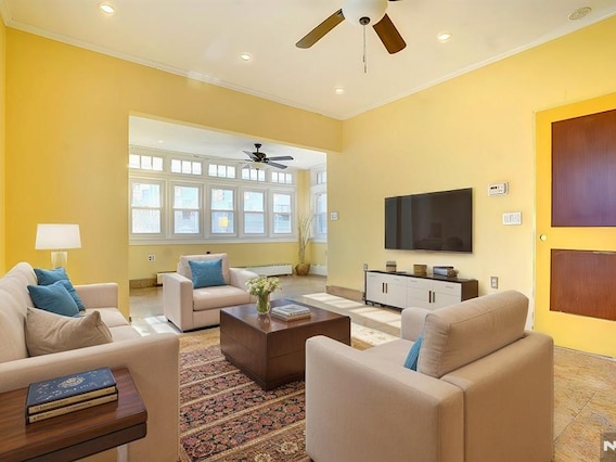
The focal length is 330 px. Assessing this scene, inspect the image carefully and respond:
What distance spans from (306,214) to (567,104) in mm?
6677

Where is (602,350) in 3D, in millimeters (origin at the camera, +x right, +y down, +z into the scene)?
(2782, 1131, 2966)

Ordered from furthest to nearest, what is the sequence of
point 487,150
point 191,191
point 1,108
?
1. point 191,191
2. point 487,150
3. point 1,108

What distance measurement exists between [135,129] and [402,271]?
202 inches

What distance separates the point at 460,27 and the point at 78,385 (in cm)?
402

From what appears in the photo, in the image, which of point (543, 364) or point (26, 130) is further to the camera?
point (26, 130)

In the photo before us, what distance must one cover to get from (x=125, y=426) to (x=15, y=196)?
3468 millimetres

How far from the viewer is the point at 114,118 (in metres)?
3.93

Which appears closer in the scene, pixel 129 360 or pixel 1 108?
pixel 129 360

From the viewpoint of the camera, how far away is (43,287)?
2327 mm

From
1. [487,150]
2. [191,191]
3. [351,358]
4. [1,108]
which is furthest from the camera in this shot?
[191,191]

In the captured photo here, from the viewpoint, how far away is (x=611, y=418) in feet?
6.66

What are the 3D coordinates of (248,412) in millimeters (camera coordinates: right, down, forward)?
(-386, 1198, 2178)

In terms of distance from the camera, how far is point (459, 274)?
420 centimetres

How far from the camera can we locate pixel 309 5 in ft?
9.62

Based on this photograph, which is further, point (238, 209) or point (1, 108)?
point (238, 209)

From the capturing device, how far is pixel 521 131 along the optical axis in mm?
3553

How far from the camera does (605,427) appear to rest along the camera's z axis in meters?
1.93

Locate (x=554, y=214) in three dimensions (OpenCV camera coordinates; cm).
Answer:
(255, -17, 327)

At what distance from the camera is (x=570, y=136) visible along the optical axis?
316 centimetres

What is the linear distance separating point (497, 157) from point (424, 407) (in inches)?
141

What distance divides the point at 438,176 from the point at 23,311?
4.41 meters

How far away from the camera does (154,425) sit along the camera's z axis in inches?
62.2
